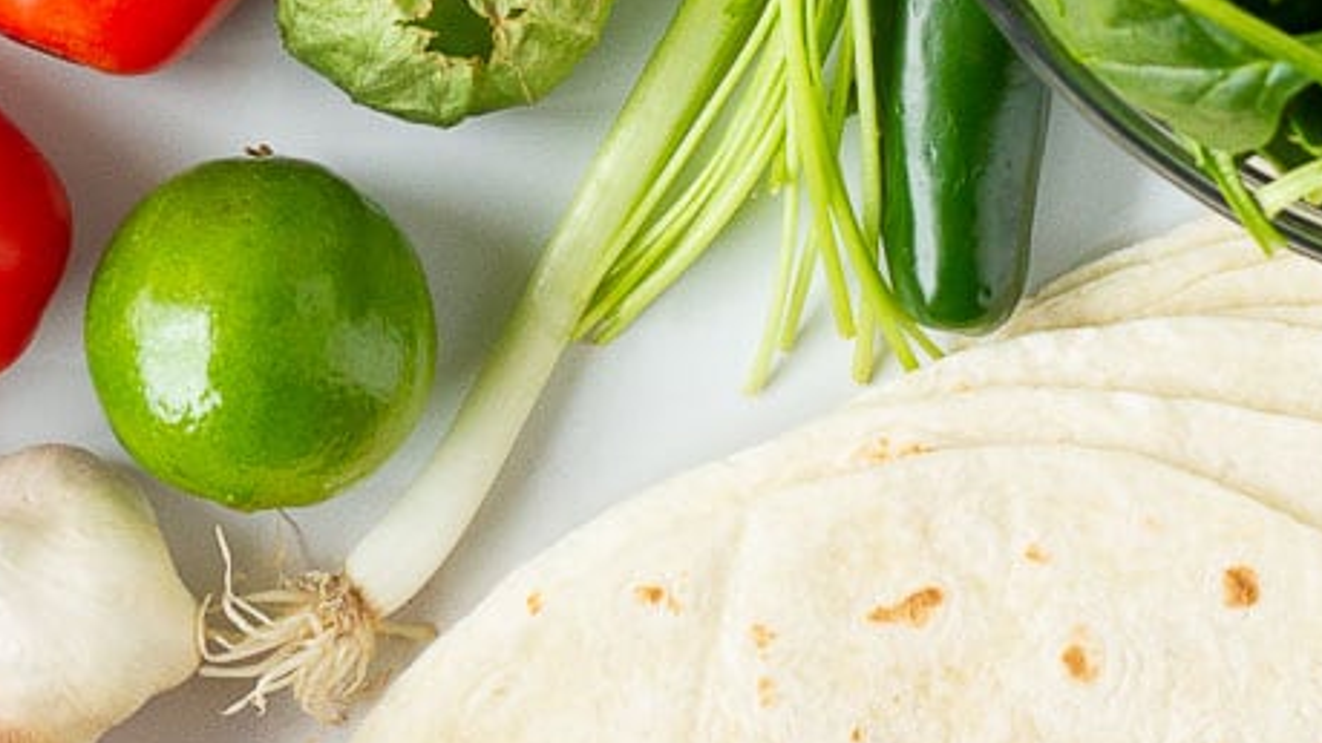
Do you know how wide the green lime is (millimeters)?
=> 53
camera to the green lime distance pls
[millimeters]
=> 534
